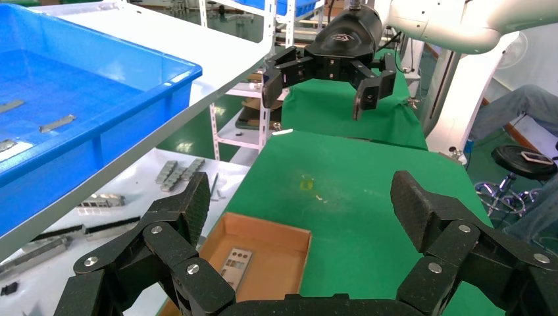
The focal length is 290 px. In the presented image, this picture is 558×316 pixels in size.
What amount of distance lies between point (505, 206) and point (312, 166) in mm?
1834

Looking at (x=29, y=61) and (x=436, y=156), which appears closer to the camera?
(x=29, y=61)

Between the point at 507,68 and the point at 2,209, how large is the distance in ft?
12.962

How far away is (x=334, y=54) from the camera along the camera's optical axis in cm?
32.0

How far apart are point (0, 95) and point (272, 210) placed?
499 millimetres

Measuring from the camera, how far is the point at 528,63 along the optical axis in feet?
8.901

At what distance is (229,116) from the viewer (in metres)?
2.491

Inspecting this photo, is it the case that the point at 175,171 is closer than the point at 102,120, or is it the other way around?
the point at 102,120

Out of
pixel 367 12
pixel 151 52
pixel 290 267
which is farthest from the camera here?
pixel 290 267

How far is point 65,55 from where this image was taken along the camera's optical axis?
475mm

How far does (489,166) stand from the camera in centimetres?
241.9

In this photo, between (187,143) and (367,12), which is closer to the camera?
(367,12)

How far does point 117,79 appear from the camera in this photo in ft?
1.542

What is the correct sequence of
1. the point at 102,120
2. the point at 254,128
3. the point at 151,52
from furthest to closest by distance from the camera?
the point at 254,128 → the point at 151,52 → the point at 102,120

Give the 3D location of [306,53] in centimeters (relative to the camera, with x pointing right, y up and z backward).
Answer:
(3.2, 12.5, -33.1)

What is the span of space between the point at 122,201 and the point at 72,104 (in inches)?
19.04

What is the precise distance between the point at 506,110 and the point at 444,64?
53.8 cm

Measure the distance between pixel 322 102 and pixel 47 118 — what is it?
1.195m

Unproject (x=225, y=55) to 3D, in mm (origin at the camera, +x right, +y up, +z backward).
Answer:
(-131, 255, -689)

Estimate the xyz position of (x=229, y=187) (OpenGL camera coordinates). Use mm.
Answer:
(-158, -81, -899)

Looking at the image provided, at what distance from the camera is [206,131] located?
2.356 metres

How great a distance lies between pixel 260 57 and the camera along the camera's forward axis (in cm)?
70.4

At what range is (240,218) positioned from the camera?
57.1cm
